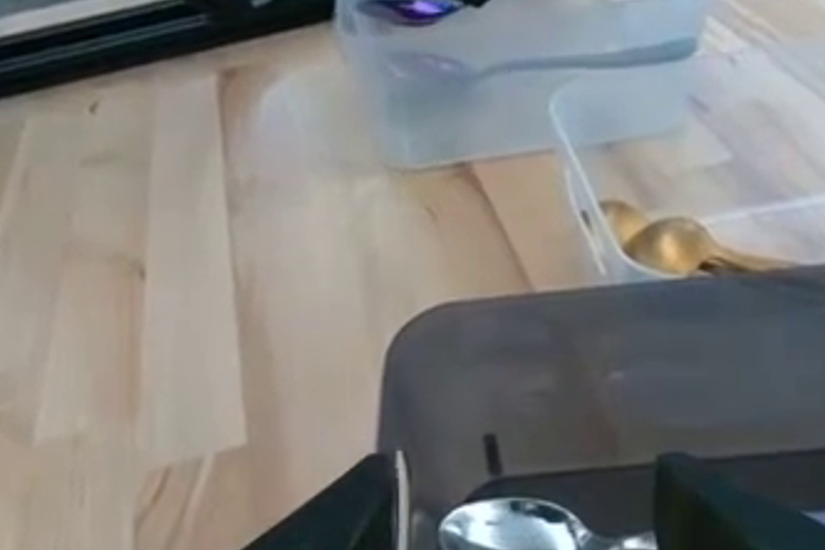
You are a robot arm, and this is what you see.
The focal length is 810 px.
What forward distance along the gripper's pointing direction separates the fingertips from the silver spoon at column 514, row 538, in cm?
12.0
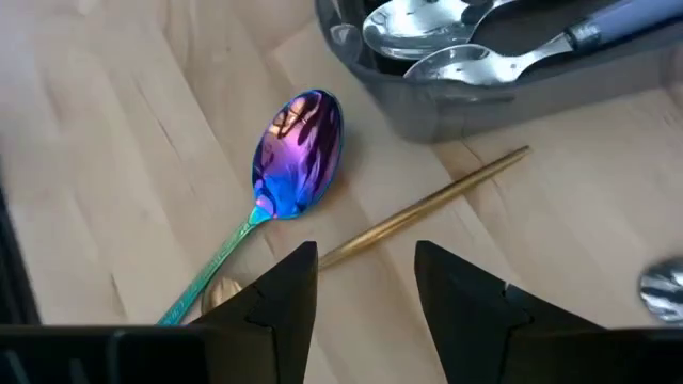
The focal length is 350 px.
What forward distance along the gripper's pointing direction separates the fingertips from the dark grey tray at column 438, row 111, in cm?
5.2
